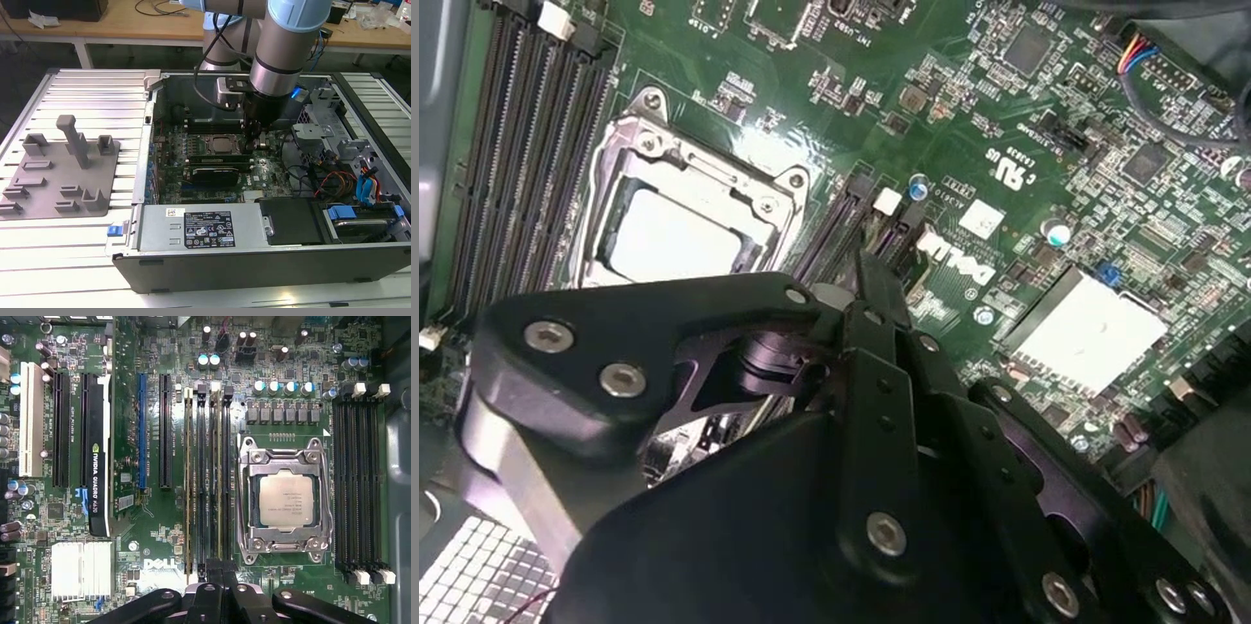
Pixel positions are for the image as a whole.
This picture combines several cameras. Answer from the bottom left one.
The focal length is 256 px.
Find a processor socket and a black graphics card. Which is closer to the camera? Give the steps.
Processor socket: pixel (286, 500), depth ~ 20.2 cm
Black graphics card: pixel (97, 444), depth ~ 13.5 cm
Comparison: 13.5 < 20.2
Closer to the camera: black graphics card
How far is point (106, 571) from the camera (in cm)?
19.2
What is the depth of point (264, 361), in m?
0.212
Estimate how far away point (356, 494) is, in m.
0.211
